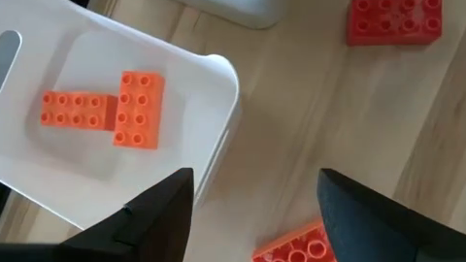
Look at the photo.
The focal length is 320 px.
**Question:** Align with the white bin located at (x=12, y=185): left or right? Answer in a sentence.
**Answer:** To bring the tool in line with the white bin located at (x=12, y=185), nudge it left.

**Question:** Estimate how much forward motion is left before the fingertips come level with the orange-red block located at (x=295, y=258). Answer in a sentence.
**Answer:** Projected onto the approach axis, the distance from the fingertips to the orange-red block located at (x=295, y=258) comes to 92mm.

**Question:** How far forward along the gripper's pointing direction does the white bin located at (x=12, y=185) sit relative to the gripper's fingertips? Answer in a sentence.
**Answer:** Looking down the gripper's axis, the fingertips are behind the white bin located at (x=12, y=185) by 92mm.

**Question:** left or right for the orange-red block located at (x=295, y=258)
Answer in a sentence.
**Answer:** Relative to my fingers, the orange-red block located at (x=295, y=258) is on my right.

